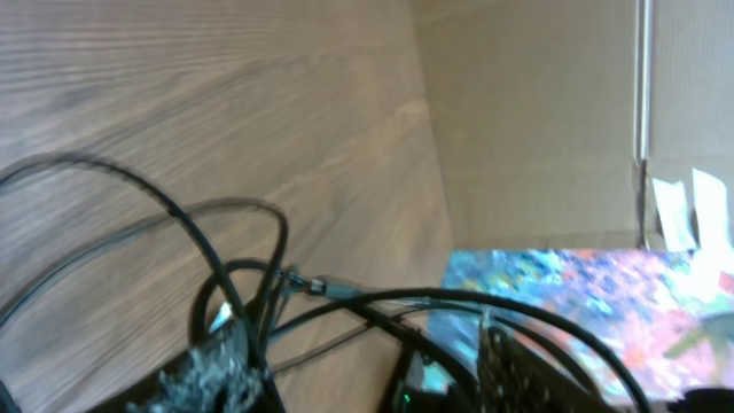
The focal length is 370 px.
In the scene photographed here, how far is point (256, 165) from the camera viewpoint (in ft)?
1.153

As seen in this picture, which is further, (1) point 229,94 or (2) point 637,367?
(2) point 637,367

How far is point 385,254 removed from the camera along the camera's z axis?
0.615 m

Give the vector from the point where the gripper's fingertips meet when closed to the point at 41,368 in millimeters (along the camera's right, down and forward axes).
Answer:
(-170, 51, 99)

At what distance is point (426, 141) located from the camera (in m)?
0.874

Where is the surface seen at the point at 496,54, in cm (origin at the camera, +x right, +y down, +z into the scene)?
(28.3, -33.8, 82.0)

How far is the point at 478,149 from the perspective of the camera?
92.0 cm

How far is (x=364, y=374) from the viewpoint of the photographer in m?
0.515

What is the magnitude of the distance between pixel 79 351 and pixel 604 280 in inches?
42.38

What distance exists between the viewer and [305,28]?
0.445 m

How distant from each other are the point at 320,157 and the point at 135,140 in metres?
0.230

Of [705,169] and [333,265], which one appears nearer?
[333,265]

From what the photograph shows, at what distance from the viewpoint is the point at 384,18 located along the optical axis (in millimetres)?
688

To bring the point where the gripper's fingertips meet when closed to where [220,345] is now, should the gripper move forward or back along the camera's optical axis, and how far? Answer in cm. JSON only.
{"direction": "back", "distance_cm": 1.7}

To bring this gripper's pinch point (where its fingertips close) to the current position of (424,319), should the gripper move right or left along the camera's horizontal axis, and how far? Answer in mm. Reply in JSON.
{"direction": "right", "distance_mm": 118}

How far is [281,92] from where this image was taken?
15.52 inches

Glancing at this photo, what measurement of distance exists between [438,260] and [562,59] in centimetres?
51.4

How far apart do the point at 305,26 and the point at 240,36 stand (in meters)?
0.123

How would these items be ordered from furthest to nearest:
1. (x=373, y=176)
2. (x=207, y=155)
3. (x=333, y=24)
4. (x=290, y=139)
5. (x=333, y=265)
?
(x=373, y=176)
(x=333, y=24)
(x=333, y=265)
(x=290, y=139)
(x=207, y=155)

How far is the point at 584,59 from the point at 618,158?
0.760 ft

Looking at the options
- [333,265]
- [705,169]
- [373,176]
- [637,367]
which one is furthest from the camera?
[637,367]

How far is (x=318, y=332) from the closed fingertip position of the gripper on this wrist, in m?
0.351

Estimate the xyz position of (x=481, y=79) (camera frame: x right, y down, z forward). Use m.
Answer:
(0.259, -0.292, 0.852)

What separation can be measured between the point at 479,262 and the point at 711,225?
0.517m

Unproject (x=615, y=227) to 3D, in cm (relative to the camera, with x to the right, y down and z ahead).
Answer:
(58.8, 4.9, 87.9)

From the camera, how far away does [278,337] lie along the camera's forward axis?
0.363 meters

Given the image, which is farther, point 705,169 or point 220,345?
point 705,169
